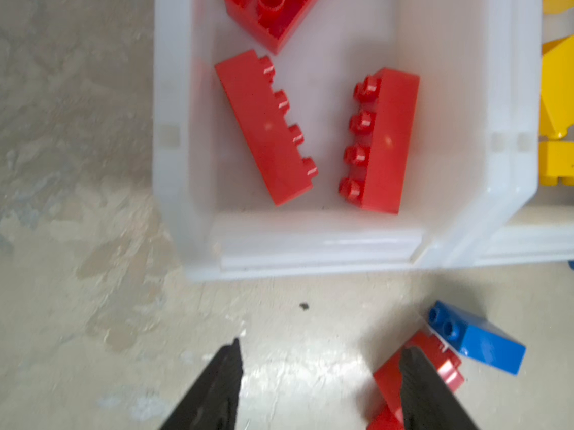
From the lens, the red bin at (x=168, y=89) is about 10 cm away.
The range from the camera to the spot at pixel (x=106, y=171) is 18 cm.
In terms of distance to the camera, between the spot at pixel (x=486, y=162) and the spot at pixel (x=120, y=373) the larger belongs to the spot at pixel (x=120, y=373).
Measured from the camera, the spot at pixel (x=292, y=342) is 20 cm away.
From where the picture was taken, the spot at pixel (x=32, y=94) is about 17 cm away.
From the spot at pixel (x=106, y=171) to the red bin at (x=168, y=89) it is 10 cm.
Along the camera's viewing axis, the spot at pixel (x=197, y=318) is 19 cm out.
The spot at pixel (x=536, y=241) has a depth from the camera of 16 cm.
